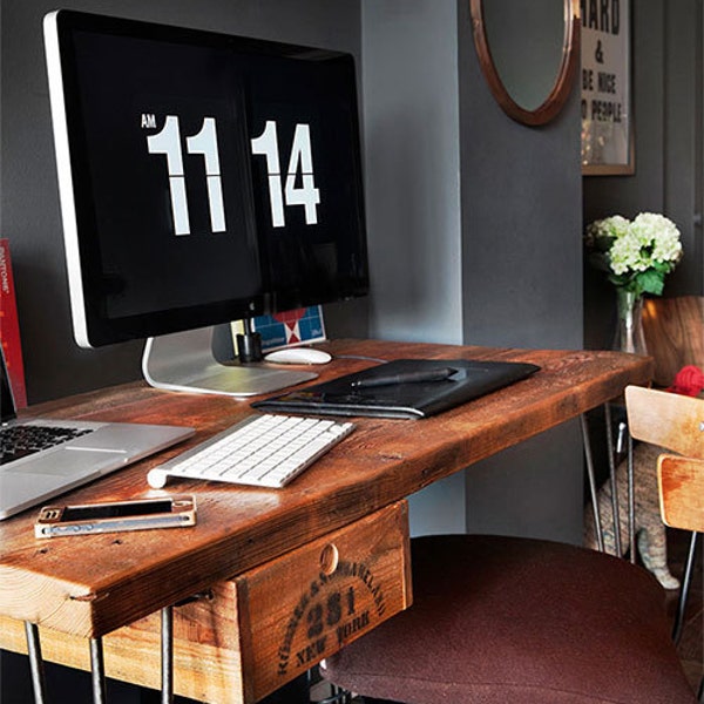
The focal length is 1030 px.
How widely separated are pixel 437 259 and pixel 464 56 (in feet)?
1.33

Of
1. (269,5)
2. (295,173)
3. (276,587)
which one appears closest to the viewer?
(276,587)

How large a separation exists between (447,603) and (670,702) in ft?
0.97

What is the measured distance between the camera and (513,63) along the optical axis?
7.30 ft

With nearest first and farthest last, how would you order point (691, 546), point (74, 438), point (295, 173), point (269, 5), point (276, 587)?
point (276, 587) < point (74, 438) < point (691, 546) < point (295, 173) < point (269, 5)

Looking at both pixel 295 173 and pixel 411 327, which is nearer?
pixel 295 173

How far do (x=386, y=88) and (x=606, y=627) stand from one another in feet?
4.22

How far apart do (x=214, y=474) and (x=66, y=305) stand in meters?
0.74

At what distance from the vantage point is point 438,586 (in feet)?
4.48

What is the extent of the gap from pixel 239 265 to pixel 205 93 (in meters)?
0.25

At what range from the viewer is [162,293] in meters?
1.39

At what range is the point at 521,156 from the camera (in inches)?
88.7

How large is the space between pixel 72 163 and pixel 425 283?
40.5 inches

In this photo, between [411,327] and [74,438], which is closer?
[74,438]

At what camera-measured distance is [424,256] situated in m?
2.13

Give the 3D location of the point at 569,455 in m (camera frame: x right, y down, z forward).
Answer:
(0.52, 0.25, 2.46)

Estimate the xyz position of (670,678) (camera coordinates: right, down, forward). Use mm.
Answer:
(358, 367, 1161)

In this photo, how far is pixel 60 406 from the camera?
4.74 feet

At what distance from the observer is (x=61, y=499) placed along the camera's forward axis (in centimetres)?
96

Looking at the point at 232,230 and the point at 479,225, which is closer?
the point at 232,230

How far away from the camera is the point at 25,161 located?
154 cm

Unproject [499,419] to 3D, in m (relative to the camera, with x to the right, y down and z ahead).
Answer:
(0.18, 0.08, 1.29)

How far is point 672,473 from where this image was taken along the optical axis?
115 centimetres
